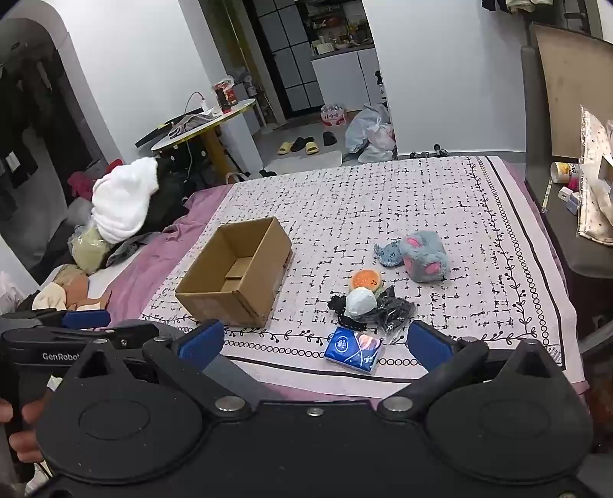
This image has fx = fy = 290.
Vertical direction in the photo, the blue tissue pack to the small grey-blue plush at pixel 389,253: up.
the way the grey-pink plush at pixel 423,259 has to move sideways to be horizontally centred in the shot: left.
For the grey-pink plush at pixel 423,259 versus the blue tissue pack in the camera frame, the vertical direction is up.
